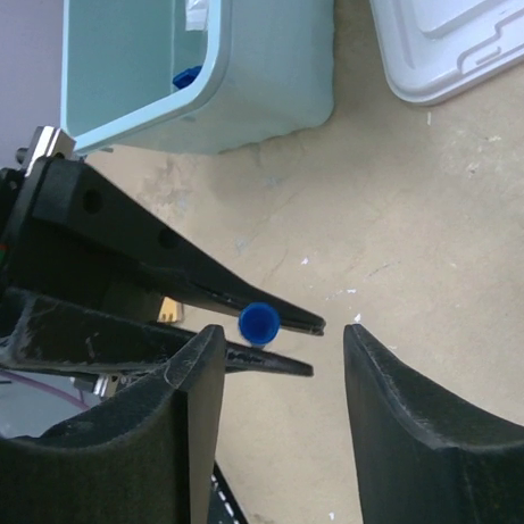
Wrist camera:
- Which side of the frame should the arm head for if it wants to avoid the white lid: left or right?
- Left.
- To bring the white lid to the middle of the view, should the viewport pan left or right?
- Right.
